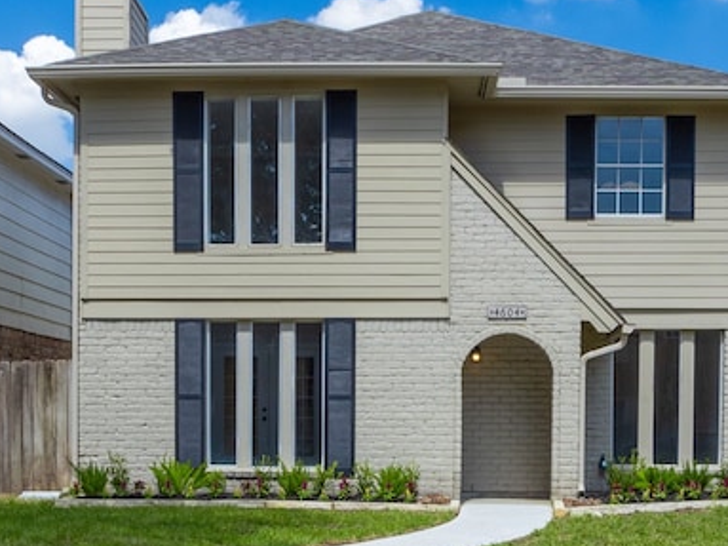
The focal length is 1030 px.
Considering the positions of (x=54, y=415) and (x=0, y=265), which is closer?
(x=54, y=415)

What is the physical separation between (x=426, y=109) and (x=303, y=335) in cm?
316

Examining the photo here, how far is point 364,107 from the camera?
40.9ft

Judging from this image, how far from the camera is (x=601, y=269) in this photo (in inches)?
524

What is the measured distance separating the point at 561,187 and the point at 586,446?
3.39m

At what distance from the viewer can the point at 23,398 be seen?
1351 centimetres

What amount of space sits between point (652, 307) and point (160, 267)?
6.29 m

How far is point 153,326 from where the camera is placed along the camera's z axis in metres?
12.8

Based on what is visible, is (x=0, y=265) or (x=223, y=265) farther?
(x=0, y=265)

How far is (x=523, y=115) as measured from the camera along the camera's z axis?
13.4 metres

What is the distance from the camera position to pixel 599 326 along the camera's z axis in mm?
12226

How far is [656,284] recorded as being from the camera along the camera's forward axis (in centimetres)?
1324

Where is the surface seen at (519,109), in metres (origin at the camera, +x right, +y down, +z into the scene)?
(2.05, -2.15, 13.41)

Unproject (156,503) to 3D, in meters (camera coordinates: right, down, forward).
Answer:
(-2.41, 2.68, 12.23)

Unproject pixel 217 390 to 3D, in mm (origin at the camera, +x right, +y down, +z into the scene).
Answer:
(-1795, 1444, 12800)

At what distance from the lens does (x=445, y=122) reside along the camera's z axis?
489 inches

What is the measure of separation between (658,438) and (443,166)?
4600 mm

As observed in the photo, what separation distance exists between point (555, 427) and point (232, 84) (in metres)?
5.72

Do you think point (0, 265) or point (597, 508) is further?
point (0, 265)

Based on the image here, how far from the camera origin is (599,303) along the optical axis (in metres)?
12.3

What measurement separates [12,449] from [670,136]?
9.40m
